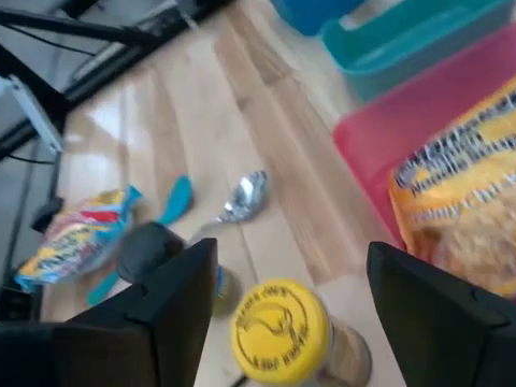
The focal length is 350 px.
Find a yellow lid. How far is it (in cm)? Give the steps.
Pixel: (281, 327)
Endpoints: (231, 331), (329, 331)
Apparent size = 329 - 231 = 98 px
Real size: about 4.7 cm
Distance from the camera = focal length * real size / apparent size = 350 * 4.7 / 98 = 16.8 cm
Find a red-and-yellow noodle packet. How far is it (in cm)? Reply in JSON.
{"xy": [499, 187], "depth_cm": 18.5}
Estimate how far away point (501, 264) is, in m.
0.18
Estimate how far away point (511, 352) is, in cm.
5.3
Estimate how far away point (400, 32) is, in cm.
36.4
